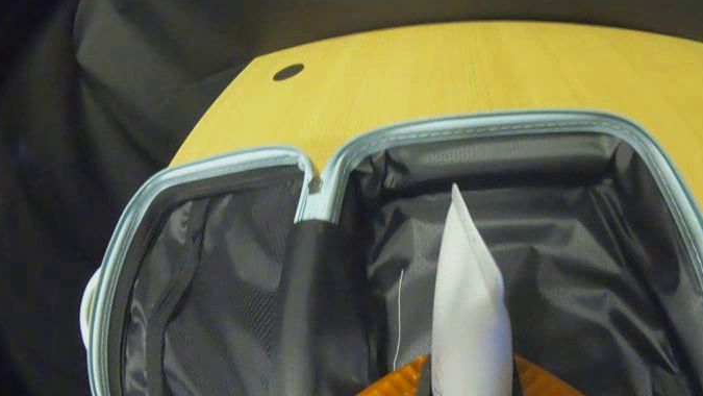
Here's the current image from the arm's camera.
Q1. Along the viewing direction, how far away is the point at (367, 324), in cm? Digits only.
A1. 18.4

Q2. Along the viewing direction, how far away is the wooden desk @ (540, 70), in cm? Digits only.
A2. 35.5

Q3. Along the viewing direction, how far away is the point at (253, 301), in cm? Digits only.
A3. 20.9

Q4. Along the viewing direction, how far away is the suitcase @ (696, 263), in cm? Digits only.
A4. 9.6

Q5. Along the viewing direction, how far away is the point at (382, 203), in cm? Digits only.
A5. 24.6

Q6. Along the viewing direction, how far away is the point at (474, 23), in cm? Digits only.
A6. 49.5

